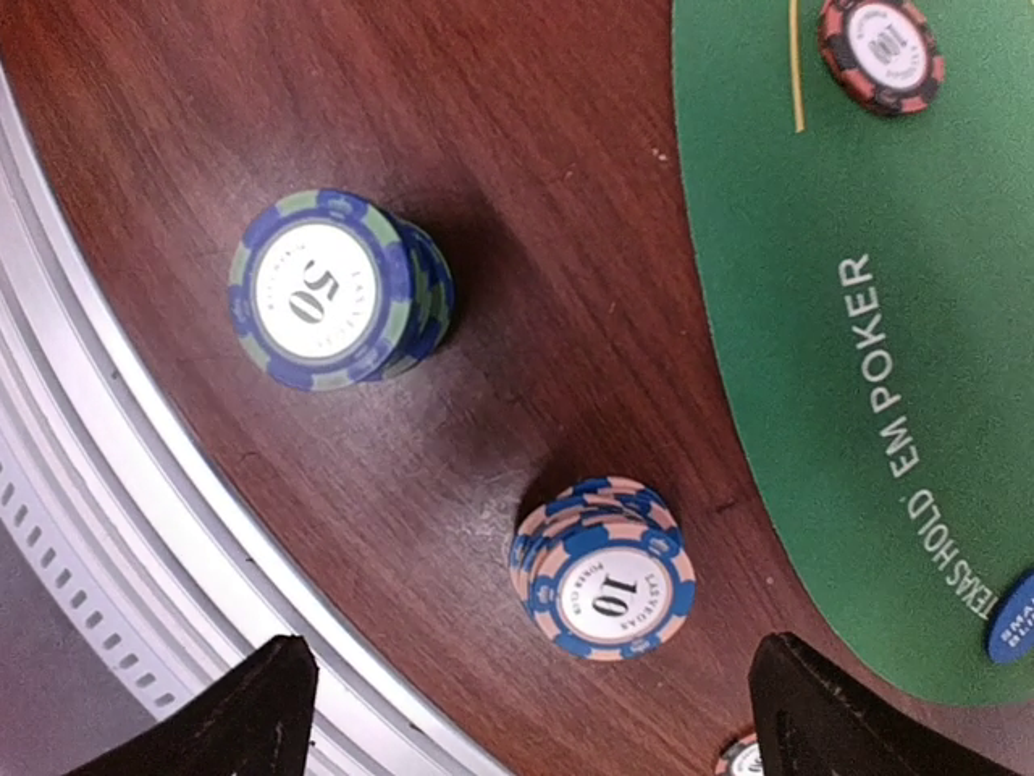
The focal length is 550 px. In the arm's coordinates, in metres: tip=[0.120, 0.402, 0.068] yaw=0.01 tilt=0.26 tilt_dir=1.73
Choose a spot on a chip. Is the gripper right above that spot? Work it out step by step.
Chip: pixel (878, 44)
Where the gripper would land: (538, 593)
Offset right in the picture ≈ 0.096 m
Offset up in the picture ≈ 0.140 m
Picture right, in the arm's axes = (cos(yaw), sin(yaw)) = (cos(0.01), sin(0.01)) = (1.000, 0.010)
Picture up, in the arm's axes = (-sin(yaw), cos(yaw)) = (-0.010, 1.000)
Move = offset right × picture right + offset up × picture up = 0.096 × (1.000, 0.010) + 0.140 × (-0.010, 1.000) = (0.095, 0.141) m
Target = tip + move = (0.120, 0.402) + (0.095, 0.141) = (0.215, 0.543) m
Length of the move = √(0.095² + 0.141²) = 0.170 m
Lined up (within 0.02 m)? 0.170 ≥ 0.02, so no
